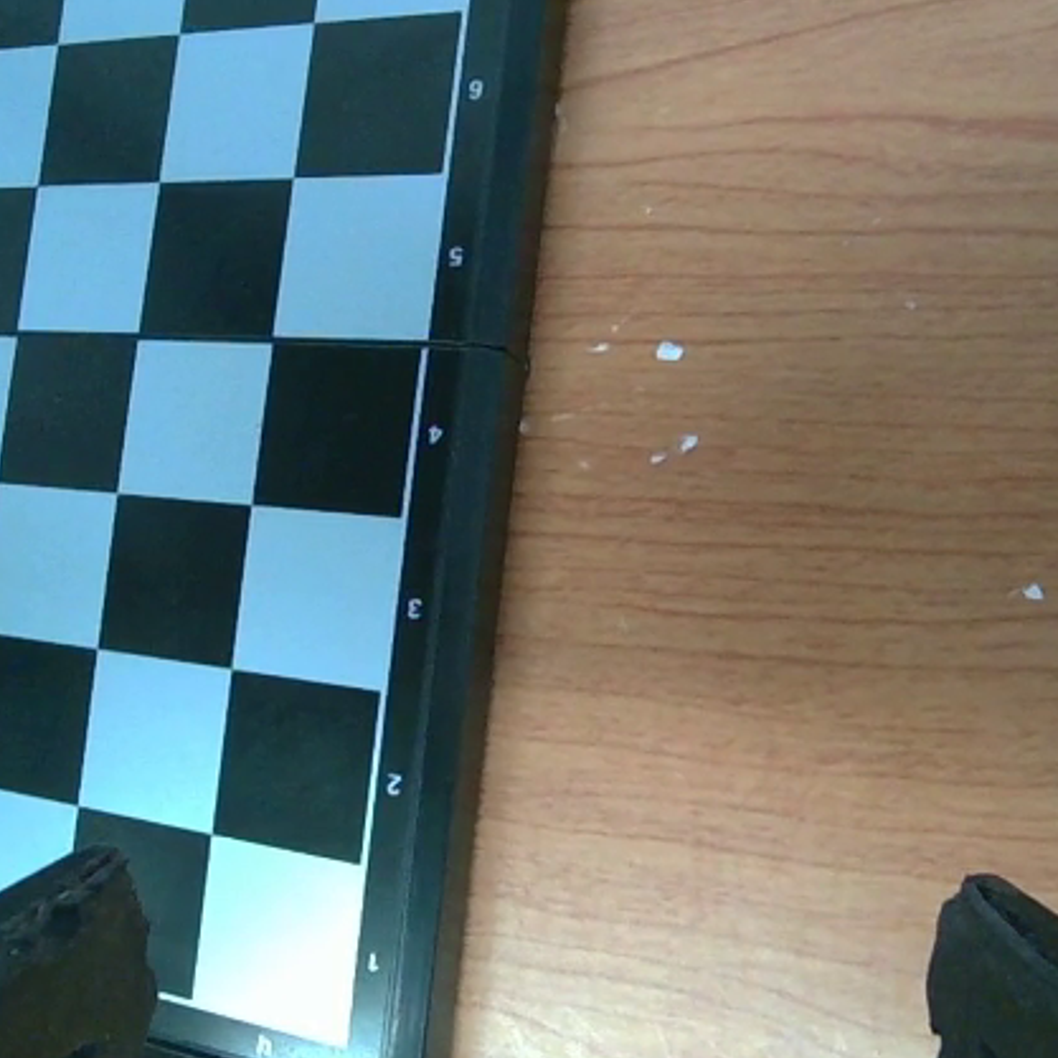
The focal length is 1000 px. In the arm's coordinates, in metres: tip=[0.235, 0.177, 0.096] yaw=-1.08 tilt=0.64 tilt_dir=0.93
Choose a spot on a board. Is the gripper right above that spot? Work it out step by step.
Board: pixel (133, 267)
Spot straight below the gripper: (699, 792)
Error right in the picture ≈ -0.110 m
Error up in the picture ≈ 0.105 m
Picture right, in the arm's axes = (cos(yaw), sin(yaw)) = (cos(-1.08), sin(-1.08)) = (0.471, -0.882)
Picture up, in the arm's axes = (-sin(yaw), cos(yaw)) = (0.882, 0.471)
Move = error right * picture right + error up * picture up = -0.110 * (0.471, -0.882) + 0.105 * (0.882, 0.471) = (0.041, 0.146) m
Goal = tip + move = (0.235, 0.177) + (0.041, 0.146) = (0.276, 0.323) m
Distance to move = sqrt(0.041^2 + 0.146^2) = 0.152 m
Lined up (within 0.02 m)? 0.152 >= 0.02, so no
